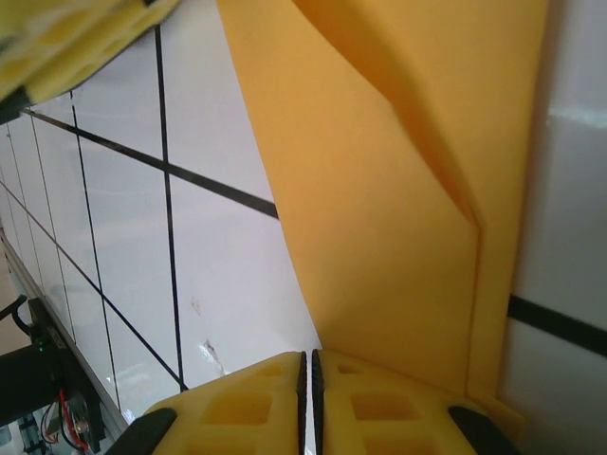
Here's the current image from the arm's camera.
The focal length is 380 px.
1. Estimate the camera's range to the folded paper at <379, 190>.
0.074 m
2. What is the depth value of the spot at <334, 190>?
0.082 m
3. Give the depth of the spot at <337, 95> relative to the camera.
0.076 m
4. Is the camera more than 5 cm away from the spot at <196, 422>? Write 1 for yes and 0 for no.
1
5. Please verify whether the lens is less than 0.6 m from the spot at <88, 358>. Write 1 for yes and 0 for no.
1
